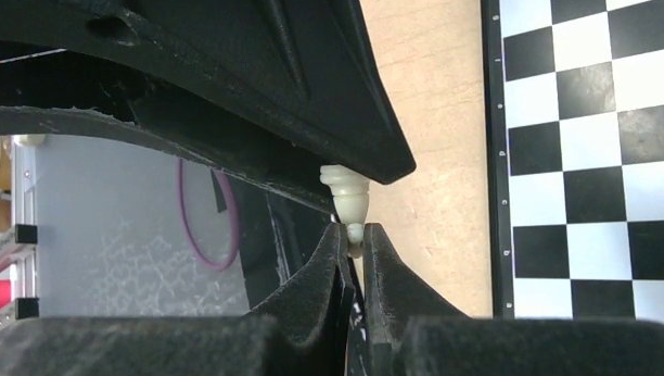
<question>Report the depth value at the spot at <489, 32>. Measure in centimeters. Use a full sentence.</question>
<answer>From the viewpoint of this photo, the spot at <489, 32> is 31 cm away.</answer>
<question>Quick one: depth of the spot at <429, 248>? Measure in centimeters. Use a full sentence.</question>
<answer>From the lens, the spot at <429, 248> is about 34 cm away.</answer>
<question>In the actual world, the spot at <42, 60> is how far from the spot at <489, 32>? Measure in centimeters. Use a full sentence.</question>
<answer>The spot at <42, 60> and the spot at <489, 32> sit about 27 cm from each other.</answer>
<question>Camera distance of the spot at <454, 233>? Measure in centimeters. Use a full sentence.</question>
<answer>The distance from the camera to the spot at <454, 233> comes out to 33 cm.</answer>
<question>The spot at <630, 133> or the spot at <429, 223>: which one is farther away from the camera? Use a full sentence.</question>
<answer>For the spot at <630, 133> versus the spot at <429, 223>, the deeper object is the spot at <429, 223>.</answer>
